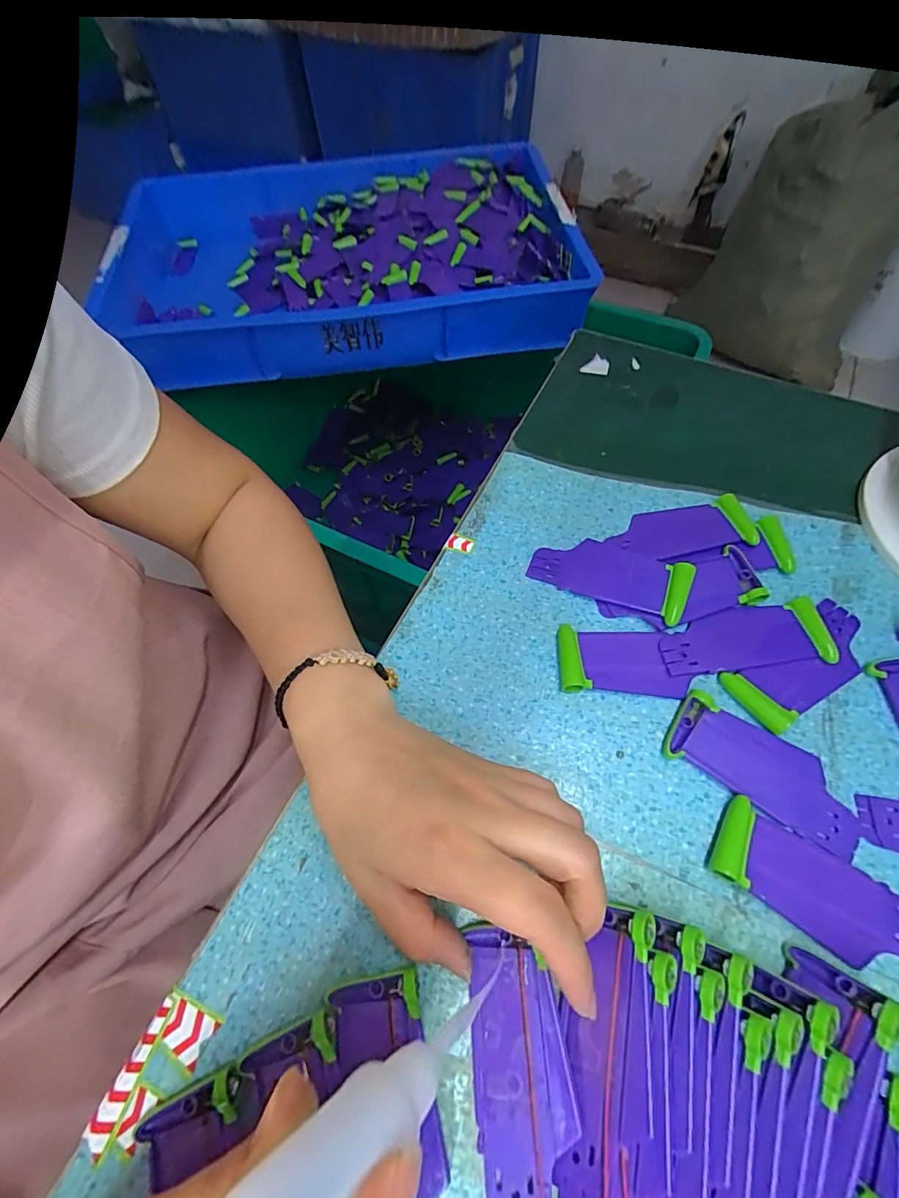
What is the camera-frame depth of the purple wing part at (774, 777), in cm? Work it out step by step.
Opposite edges: (671, 721), (860, 833)
True span parallel to the image plane: about 10.6 cm
Apparent span = sqrt((860 - 671)^2 + (833 - 721)^2) = 220 px
Focal length: about 490 px
Depth = focal length * true span / apparent span = 490 * 10.6 / 220 = 23.6 cm
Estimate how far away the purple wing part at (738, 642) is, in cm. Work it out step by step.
Opposite edges: (658, 648), (829, 630)
True span parallel to the image plane: about 9.3 cm
Apparent span = sqrt((829 - 658)^2 + (648 - 630)^2) = 172 px
Depth = focal length * true span / apparent span = 490 * 9.3 / 172 = 26.5 cm
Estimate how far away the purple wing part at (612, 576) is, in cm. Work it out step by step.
Opposite edges: (528, 567), (680, 619)
True span parallel to the image plane: about 9.5 cm
Apparent span = sqrt((680 - 528)^2 + (619 - 567)^2) = 161 px
Depth = focal length * true span / apparent span = 490 * 9.5 / 161 = 28.9 cm
